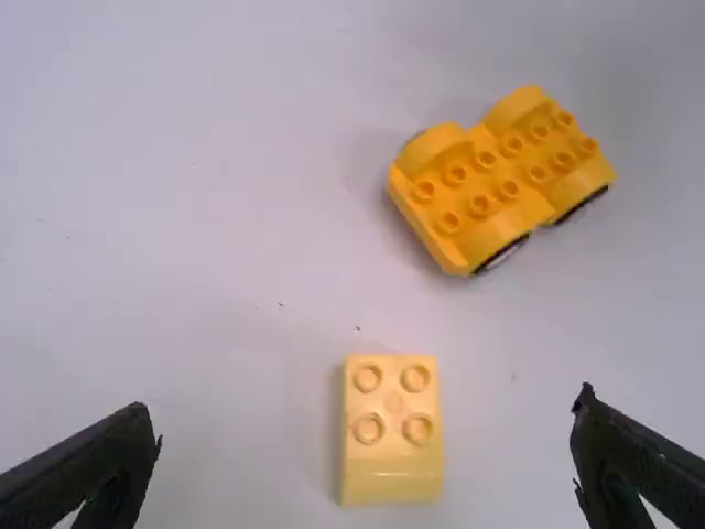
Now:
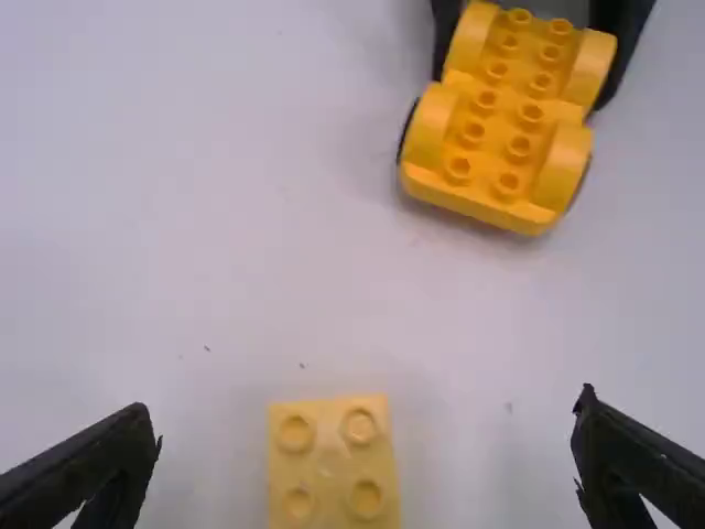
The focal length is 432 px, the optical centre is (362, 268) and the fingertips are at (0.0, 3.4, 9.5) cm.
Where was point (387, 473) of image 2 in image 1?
[436, 413]
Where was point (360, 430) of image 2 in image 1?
[415, 380]
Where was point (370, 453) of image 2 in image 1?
[423, 397]
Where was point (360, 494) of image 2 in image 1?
[415, 426]
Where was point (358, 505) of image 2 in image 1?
[414, 433]
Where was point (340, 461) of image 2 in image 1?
[400, 400]
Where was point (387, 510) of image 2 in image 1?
[434, 440]
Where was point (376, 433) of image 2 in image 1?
[427, 383]
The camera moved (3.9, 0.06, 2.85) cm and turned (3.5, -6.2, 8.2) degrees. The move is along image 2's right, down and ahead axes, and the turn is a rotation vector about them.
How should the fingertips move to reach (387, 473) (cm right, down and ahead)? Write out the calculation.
Same point in image 1: (436, 413)
Lens distortion: small
With the camera's turn undone = (436, 413) rotated by (-3.5, 6.2, -8.2) degrees = (510, 431)
Shift in x = 510 - 387 = 123 px
Pixels from centre = 510 - 362 = 148 px
Depth = (focal length × move right - pixels from centre × move ahead) / shift = (432 × 3.9 - 148 × 2.85) / 123 = (1684.8 - 421.8) / 123 = 1263 / 123 = 10.3 cm
Right of the camera = (x - centre x) × depth / focal length = (387 - 362) × 10.3 / 432 = 0.6 cm
Down from the camera = (y - centre y) × depth / focal length = (473 - 268) × 10.3 / 432 = 4.9 cm
Offset = (right, down, depth) - fingertips = (0.6, 4.9, 10.3) - (0.0, 3.4, 9.5) = (0.6, 1.5, 0.8) cm
Is that point where the fingertips would close? maybe
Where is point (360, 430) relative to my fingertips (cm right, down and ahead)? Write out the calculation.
Same point in image 1: (415, 380)
Lens distortion: small
With the camera's turn undone = (415, 380) rotated by (-3.5, 6.2, -8.2) degrees = (483, 399)
Shift in x = 483 - 360 = 123 px
Pixels from centre = 483 - 362 = 121 px
Depth = (focal length × move right - pixels from centre × move ahead) / shift = (432 × 3.9 - 121 × 2.85) / 123 = (1684.8 - 344.85) / 123 = 1339.95 / 123 = 10.9 cm
Right of the camera = (x - centre x) × depth / focal length = (360 - 362) × 10.9 / 432 = -0.1 cm
Down from the camera = (y - centre y) × depth / focal length = (430 - 268) × 10.9 / 432 = 4.1 cm
Offset = (right, down, depth) - fingertips = (-0.1, 4.1, 10.9) - (0.0, 3.4, 9.5) = (-0.1, 0.7, 1.4) cm
Is that point where the fingertips would close? maybe
